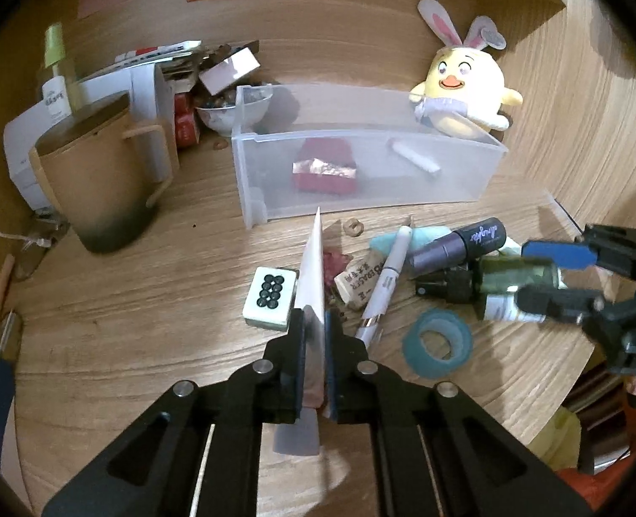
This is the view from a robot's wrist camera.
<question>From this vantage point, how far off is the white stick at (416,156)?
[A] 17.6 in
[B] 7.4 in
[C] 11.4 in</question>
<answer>B</answer>
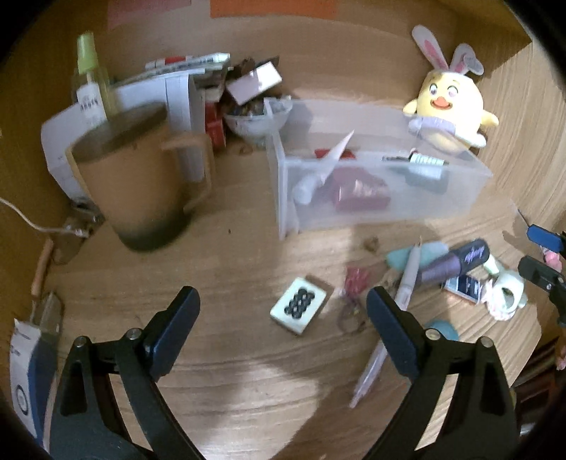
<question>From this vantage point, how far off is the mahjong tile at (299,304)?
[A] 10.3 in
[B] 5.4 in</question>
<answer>B</answer>
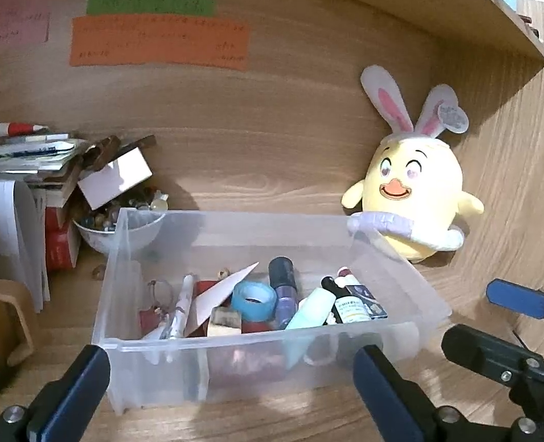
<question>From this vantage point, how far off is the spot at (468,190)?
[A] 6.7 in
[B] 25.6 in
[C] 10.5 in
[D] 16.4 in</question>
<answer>D</answer>
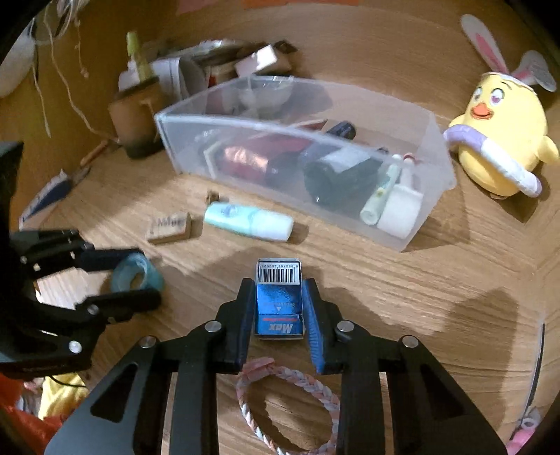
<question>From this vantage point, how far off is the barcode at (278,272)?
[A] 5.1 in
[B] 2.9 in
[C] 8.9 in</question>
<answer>A</answer>
